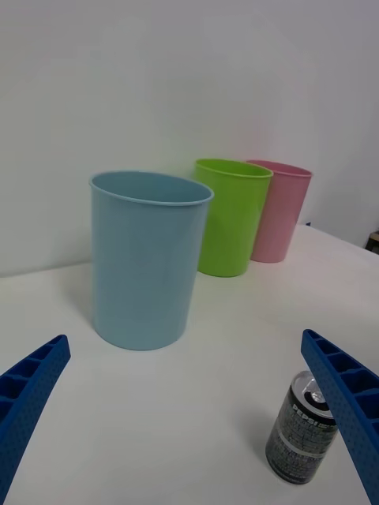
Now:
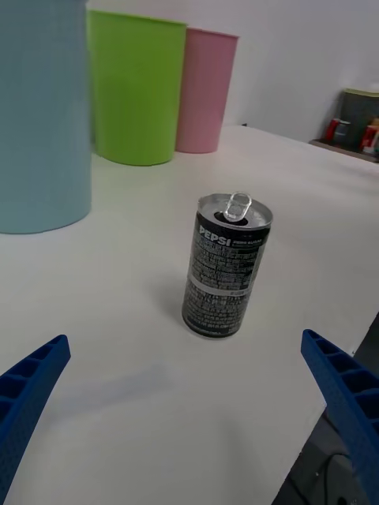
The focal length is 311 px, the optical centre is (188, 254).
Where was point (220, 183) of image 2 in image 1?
[289, 302]
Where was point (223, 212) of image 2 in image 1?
[310, 392]
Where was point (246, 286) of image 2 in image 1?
[324, 452]
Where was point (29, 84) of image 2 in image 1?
[169, 260]
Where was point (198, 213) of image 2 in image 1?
[292, 390]
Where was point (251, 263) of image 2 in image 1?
[330, 438]
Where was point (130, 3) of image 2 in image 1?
[224, 146]
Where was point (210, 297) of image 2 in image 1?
[295, 454]
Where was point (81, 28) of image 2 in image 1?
[206, 215]
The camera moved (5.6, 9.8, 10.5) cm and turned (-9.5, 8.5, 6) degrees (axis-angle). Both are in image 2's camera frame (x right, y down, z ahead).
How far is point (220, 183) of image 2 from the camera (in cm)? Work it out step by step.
Same point in image 1: (289, 302)
Lens distortion: small
Corrected for the turn = (289, 302) rotated by (9.5, -8.5, -6) degrees = (241, 241)
Disparity in y = 241 - 183 = 58 px
Pixels from centre = 241 - 254 = -13 px
Depth = (focal length · move down - pixels from centre · move ahead) / disparity = (311 · 9.8 - (-13) · 10.5) / 58 = (3047.8 - (-136.5)) / 58 = 3184.3 / 58 = 54.9 cm
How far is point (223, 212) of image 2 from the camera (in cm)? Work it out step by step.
Same point in image 1: (310, 392)
Lens distortion: small
Corrected for the turn = (310, 392) rotated by (9.5, -8.5, -6) degrees = (264, 320)
Disparity in y = 320 - 212 = 108 px
Pixels from centre = 320 - 254 = 66 px
Depth = (focal length · move down - pixels from centre · move ahead) / disparity = (311 · 9.8 - 66 · 10.5) / 108 = (3047.8 - 693) / 108 = 2354.8 / 108 = 21.8 cm
